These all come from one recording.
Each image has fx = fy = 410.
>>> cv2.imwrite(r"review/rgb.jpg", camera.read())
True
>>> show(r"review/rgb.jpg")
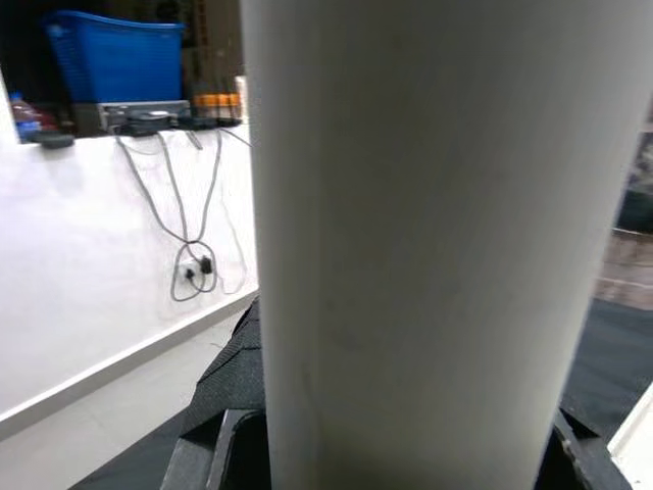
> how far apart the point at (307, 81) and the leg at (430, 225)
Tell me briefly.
Between the point at (307, 81) and the leg at (430, 225), the distance is 2.1 centimeters.
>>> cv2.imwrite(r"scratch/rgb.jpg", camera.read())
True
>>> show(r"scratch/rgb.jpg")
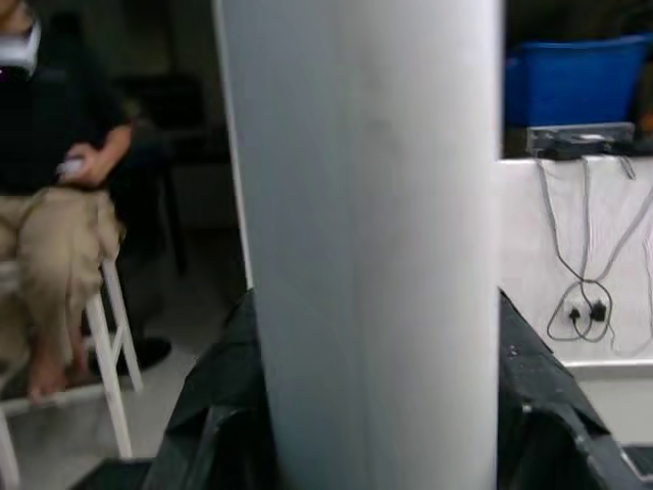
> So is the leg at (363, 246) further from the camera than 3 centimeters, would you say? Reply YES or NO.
YES
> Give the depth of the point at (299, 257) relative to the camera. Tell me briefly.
In this image, the depth of the point at (299, 257) is roughly 6.0 centimeters.
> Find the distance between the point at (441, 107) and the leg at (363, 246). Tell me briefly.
Measured in 3D, the distance from the point at (441, 107) to the leg at (363, 246) is 2.1 centimeters.
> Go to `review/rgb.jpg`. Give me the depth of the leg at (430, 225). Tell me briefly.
The range from the camera to the leg at (430, 225) is 4.7 centimeters.
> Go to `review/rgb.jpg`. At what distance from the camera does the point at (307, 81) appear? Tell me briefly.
The depth of the point at (307, 81) is 4.4 centimeters.
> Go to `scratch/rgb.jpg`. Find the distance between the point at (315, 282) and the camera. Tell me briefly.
Measured from the camera, the point at (315, 282) is 6.0 centimeters away.
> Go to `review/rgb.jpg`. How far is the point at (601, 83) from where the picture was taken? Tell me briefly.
From where the picture was taken, the point at (601, 83) is about 4.3 centimeters away.
